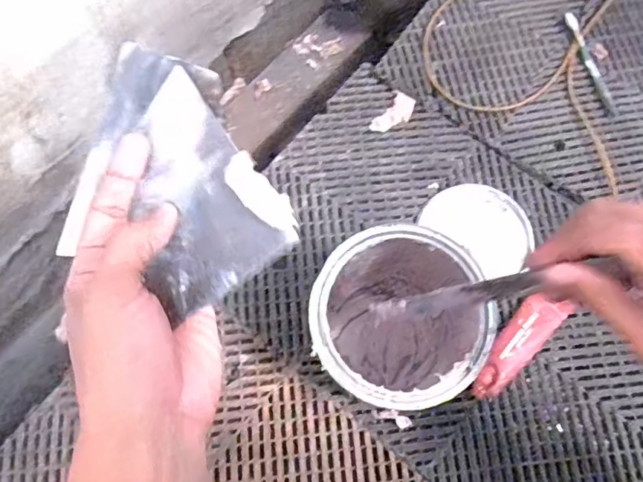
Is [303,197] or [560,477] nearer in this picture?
[560,477]

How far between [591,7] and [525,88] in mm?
182

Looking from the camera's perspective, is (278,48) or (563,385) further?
(278,48)

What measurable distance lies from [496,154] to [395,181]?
148 millimetres

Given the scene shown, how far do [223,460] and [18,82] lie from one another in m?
0.459

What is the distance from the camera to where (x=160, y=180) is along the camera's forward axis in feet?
1.067

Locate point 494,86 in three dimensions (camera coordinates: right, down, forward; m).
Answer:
(0.248, -0.222, 0.767)

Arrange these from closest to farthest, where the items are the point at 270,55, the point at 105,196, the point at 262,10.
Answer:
the point at 105,196
the point at 262,10
the point at 270,55

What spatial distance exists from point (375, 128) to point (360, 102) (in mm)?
46

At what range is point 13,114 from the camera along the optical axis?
0.598 metres

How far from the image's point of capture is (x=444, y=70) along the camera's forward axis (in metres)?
0.771

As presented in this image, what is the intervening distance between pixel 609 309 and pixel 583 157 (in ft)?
1.701

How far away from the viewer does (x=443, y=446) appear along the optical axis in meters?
0.634

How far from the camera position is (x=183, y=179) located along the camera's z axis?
317 mm

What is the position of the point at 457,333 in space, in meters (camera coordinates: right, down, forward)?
(0.141, 0.096, 0.559)

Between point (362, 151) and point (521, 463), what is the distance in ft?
1.451

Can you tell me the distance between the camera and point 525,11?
80.2 centimetres

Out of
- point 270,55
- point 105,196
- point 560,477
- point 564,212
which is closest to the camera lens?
point 105,196

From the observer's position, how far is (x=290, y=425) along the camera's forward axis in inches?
25.54

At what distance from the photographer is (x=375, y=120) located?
0.761 meters

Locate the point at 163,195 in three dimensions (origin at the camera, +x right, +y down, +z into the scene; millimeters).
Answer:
(-91, -26, 322)

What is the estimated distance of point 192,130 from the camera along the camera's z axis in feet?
1.041
